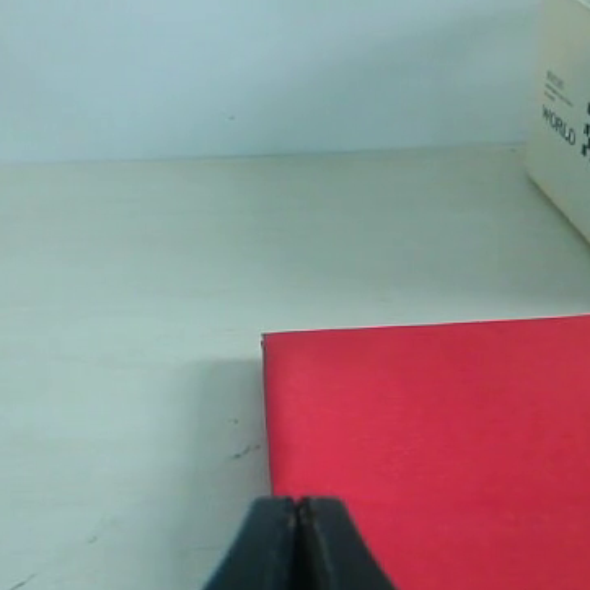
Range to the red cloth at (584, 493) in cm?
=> 34.1 cm
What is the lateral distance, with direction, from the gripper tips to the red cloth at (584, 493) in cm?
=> right: 12.1 cm
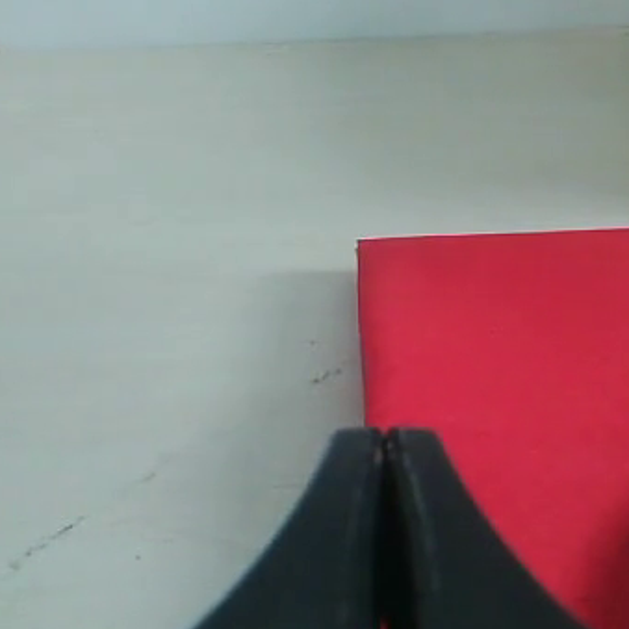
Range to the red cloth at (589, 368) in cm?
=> 36.4 cm
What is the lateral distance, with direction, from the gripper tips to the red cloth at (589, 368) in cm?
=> right: 8.1 cm
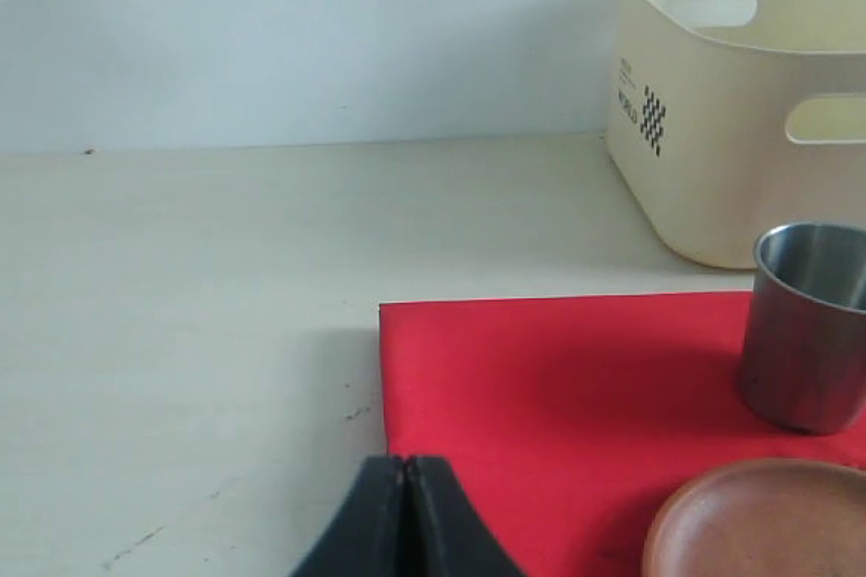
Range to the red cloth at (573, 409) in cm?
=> 36.5 cm
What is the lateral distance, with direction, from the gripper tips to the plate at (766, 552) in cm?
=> right: 13.9 cm
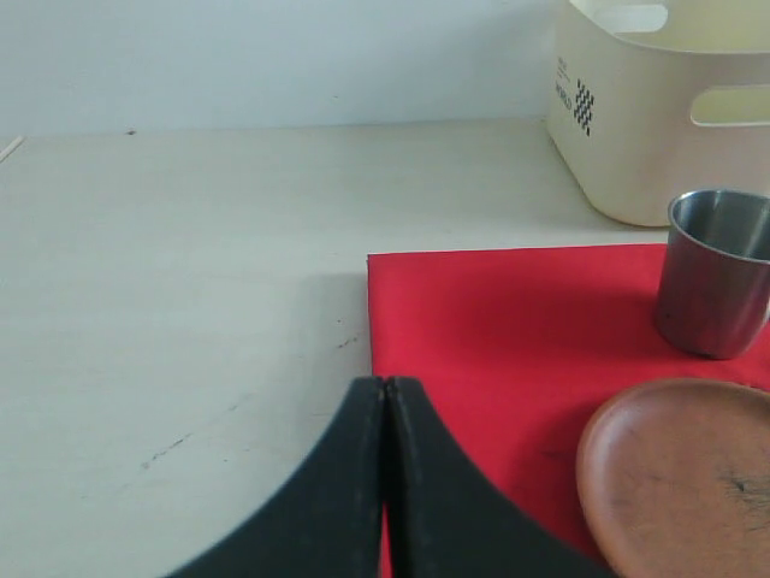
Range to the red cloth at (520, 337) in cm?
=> 36.6 cm
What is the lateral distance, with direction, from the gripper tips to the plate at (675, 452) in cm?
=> right: 14.0 cm
